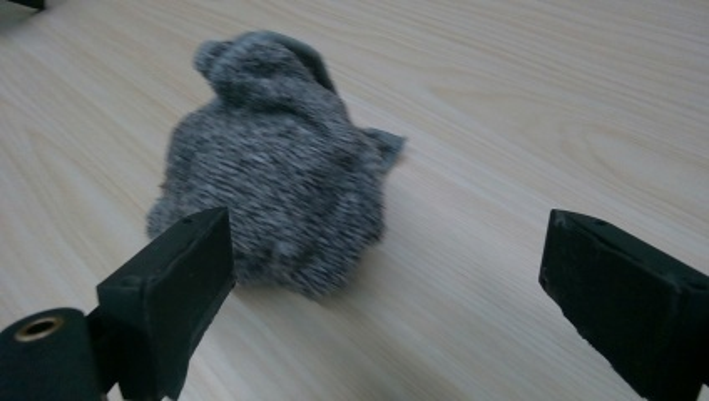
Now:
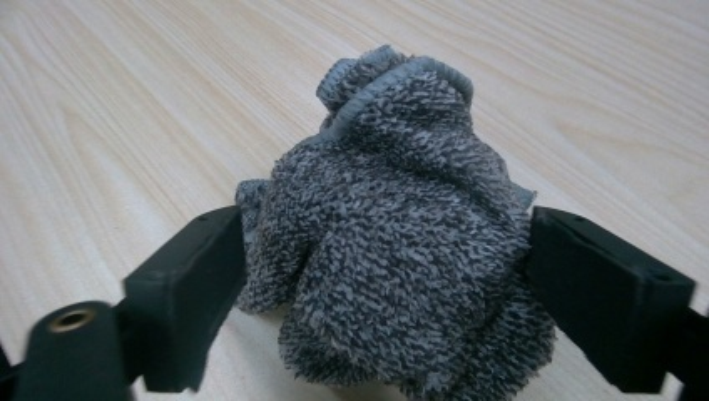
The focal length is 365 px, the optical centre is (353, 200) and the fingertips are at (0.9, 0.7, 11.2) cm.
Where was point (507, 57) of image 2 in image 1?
[392, 45]
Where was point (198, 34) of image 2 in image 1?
[139, 61]
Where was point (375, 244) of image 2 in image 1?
[228, 152]
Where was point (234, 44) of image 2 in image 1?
[170, 64]
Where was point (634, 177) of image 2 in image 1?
[492, 119]
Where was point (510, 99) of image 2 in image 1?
[394, 75]
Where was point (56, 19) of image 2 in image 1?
[22, 65]
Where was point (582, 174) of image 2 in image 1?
[450, 122]
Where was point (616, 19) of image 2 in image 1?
[481, 5]
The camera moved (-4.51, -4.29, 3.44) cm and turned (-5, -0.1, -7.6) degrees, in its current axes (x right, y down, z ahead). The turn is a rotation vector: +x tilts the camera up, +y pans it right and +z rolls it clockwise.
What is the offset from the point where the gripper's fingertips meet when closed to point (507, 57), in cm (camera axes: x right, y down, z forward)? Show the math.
Match in image 1: (392, 45)
Lens distortion: small
Corrected for the turn = (392, 45) rotated by (5, 0.1, 7.6) degrees = (417, 13)
Shift in x = 417 - 507 = -90 px
Pixels from centre = 417 - 353 = 64 px
Depth = (focal length * move right - pixels from centre * move ahead) / shift = (365 * (-4.51) - 64 * 3.44) / (-90) = (-1646.15 - 220.16) / (-90) = -1866.31 / (-90) = 20.7 cm
Right of the camera = (x - centre x) * depth / focal length = (507 - 353) * 20.7 / 365 = 8.7 cm
Down from the camera = (y - centre y) * depth / focal length = (57 - 200) * 20.7 / 365 = -8.1 cm
From the fingertips = (right, down, depth) - fingertips = (8.7, -8.1, 20.7) - (0.9, 0.7, 11.2) = (7.8, -8.8, 9.5) cm
Would the fingertips close on that exact spot? no
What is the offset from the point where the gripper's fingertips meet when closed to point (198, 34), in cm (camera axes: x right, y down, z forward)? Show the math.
Match in image 1: (139, 61)
Lens distortion: small
Corrected for the turn = (139, 61) rotated by (5, 0.1, 7.6) degrees = (154, -5)
Shift in x = 154 - 198 = -44 px
Pixels from centre = 154 - 353 = -199 px
Depth = (focal length * move right - pixels from centre * move ahead) / shift = (365 * (-4.51) - (-199) * 3.44) / (-44) = (-1646.15 - (-684.56)) / (-44) = -961.59 / (-44) = 21.9 cm
Right of the camera ≈ -9.4 cm
Down from the camera ≈ -10.1 cm
From the fingertips = (right, down, depth) - fingertips = (-9.4, -10.1, 21.9) - (0.9, 0.7, 11.2) = (-10.3, -10.8, 10.7) cm
Would the fingertips close on that exact spot? no
